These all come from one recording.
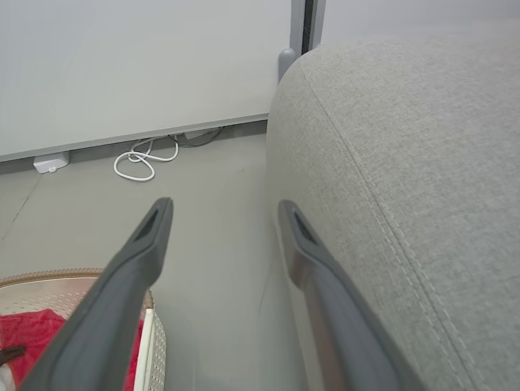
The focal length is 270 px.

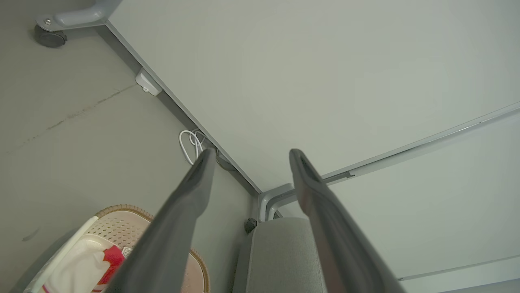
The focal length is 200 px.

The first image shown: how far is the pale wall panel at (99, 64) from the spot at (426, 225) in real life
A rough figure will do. 680 mm
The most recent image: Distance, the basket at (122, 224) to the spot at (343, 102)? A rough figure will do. 713 mm
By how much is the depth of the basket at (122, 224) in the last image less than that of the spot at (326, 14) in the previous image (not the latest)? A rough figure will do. 185 mm
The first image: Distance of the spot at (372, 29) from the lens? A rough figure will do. 625 mm
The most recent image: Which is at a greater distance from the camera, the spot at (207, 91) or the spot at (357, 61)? the spot at (207, 91)
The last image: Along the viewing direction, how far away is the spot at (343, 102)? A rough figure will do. 693 mm
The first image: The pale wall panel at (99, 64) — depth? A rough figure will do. 551 mm
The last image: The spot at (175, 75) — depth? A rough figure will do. 692 mm
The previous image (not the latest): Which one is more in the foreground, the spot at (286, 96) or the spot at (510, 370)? the spot at (510, 370)
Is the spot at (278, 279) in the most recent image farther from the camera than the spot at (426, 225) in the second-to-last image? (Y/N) Y
